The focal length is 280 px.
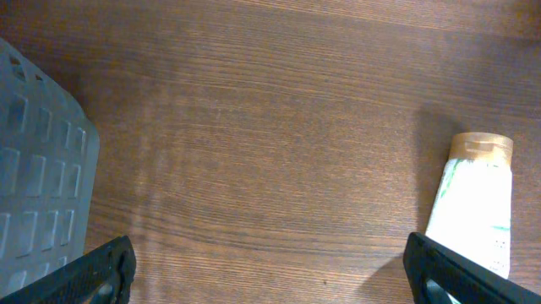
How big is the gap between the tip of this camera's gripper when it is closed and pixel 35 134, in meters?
0.188

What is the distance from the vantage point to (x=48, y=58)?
0.985 feet

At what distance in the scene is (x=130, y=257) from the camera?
9.4 centimetres

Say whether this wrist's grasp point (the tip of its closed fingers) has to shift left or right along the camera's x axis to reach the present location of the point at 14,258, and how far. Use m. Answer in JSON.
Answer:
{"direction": "left", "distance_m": 0.161}

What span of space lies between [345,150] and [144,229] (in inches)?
8.69

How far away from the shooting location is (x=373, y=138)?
0.299 meters

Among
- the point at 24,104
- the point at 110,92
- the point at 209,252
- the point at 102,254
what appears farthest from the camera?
the point at 110,92

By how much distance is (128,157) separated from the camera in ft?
0.928

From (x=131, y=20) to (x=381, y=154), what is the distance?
32.0 centimetres

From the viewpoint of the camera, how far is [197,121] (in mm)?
294

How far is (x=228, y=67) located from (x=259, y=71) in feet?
0.116

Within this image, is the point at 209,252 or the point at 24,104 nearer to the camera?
the point at 24,104

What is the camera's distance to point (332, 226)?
27.9 cm

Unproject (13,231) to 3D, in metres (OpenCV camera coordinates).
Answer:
(-0.161, 0.049, 0.169)

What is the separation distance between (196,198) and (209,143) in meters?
0.059

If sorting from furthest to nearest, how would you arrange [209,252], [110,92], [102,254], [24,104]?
[110,92], [209,252], [24,104], [102,254]

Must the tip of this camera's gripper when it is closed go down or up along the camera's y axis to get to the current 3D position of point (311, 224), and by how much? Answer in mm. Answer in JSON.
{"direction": "down", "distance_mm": 39}

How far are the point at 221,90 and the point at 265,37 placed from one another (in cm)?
8.2

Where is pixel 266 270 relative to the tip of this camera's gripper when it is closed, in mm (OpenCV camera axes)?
(-4, 82, 172)

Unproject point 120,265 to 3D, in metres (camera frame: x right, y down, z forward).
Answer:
(-0.048, 0.036, 0.087)

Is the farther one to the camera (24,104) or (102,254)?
(24,104)

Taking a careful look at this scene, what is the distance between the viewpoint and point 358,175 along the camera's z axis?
290 mm

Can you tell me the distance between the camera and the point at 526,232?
0.286 m

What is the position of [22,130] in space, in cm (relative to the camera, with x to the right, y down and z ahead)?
(-15.7, -1.4, 17.2)

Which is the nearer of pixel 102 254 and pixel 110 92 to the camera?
pixel 102 254

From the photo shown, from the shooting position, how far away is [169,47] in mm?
309

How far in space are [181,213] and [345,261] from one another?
171 mm
